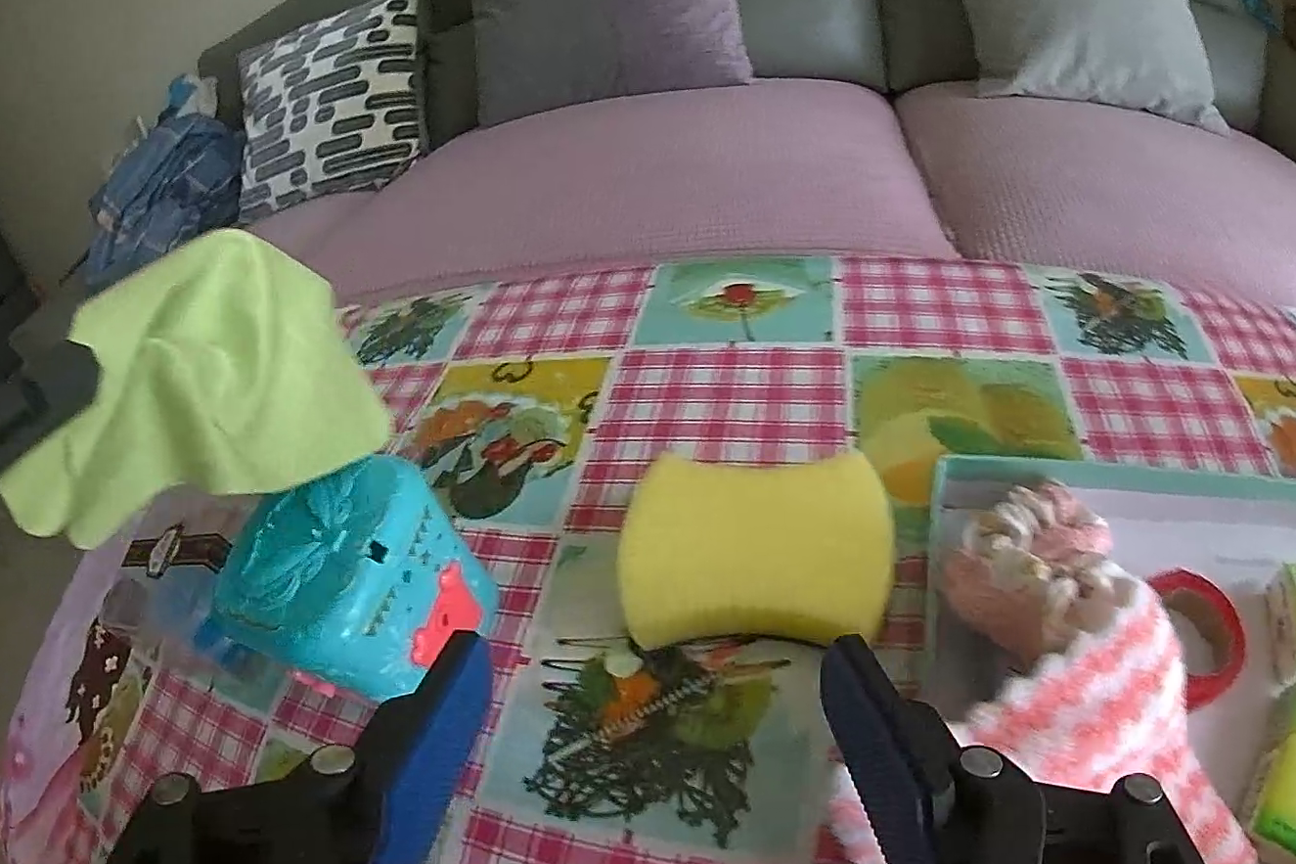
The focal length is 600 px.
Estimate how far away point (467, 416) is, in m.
0.34
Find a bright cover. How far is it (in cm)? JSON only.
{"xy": [719, 358], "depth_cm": 31.8}
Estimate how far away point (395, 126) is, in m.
0.81
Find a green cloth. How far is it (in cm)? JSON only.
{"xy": [200, 369], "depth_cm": 12.9}
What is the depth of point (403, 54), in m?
0.77
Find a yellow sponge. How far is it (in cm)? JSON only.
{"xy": [758, 544], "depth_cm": 20.6}
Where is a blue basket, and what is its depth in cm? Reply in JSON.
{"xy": [356, 573], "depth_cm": 16.6}
